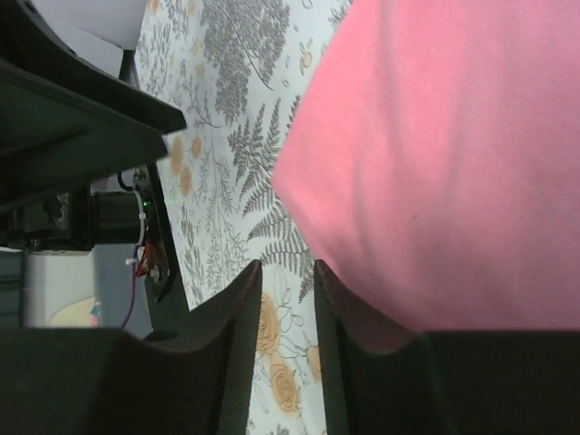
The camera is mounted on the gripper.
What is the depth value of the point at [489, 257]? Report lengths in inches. 4.0 inches
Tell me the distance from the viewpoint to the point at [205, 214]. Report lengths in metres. 0.309 metres
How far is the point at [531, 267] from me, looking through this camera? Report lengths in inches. 3.6 inches
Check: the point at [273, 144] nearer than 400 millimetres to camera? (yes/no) yes
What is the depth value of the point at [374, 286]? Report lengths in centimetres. 14.0 centimetres
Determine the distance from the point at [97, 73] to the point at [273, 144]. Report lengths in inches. 4.6 inches
